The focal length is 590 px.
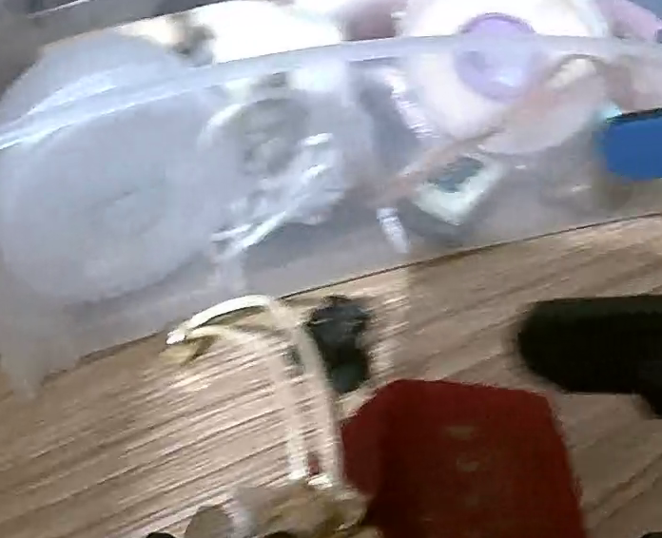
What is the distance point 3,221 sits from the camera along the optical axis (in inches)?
4.28

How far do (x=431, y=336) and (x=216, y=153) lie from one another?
7.5 cm

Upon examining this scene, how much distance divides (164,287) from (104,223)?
0.028m

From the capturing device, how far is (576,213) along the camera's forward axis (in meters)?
0.182

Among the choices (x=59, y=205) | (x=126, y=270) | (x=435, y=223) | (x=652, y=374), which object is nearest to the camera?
(x=652, y=374)

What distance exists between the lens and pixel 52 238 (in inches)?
4.66

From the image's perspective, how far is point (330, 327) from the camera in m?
0.139

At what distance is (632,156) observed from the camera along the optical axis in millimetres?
136

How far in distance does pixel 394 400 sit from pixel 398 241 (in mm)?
57

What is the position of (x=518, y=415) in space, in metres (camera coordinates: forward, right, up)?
(0.129, 0.044, -0.034)

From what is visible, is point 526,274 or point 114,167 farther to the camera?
point 526,274

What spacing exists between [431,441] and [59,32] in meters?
0.229

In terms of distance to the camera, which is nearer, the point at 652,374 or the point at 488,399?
the point at 652,374

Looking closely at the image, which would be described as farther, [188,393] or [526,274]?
[526,274]

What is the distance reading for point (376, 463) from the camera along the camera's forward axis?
0.112 metres

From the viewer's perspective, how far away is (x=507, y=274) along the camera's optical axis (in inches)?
6.83

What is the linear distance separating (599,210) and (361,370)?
0.104 m

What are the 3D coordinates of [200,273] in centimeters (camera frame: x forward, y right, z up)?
(14.7, -3.3, 0.0)

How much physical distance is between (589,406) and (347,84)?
10.0 cm

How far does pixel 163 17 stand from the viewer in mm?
140

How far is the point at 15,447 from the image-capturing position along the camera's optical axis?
0.131 metres

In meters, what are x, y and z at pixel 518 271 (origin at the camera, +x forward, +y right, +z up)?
(0.174, 0.057, 0.000)

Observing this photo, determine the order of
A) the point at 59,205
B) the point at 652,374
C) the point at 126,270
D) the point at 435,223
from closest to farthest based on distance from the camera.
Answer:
the point at 652,374 → the point at 59,205 → the point at 126,270 → the point at 435,223
